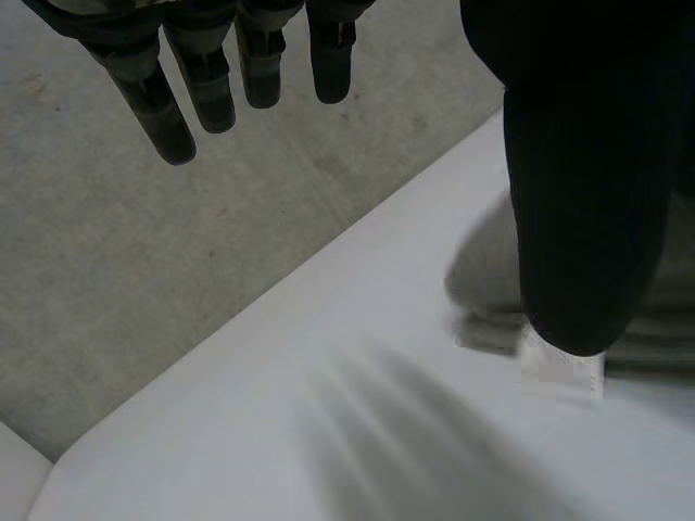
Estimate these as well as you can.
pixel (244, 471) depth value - 31.6 cm
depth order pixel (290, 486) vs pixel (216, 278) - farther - pixel (216, 278)
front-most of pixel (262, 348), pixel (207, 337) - pixel (262, 348)
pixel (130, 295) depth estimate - 62.0 cm
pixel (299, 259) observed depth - 70.3 cm
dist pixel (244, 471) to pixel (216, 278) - 39.1 cm
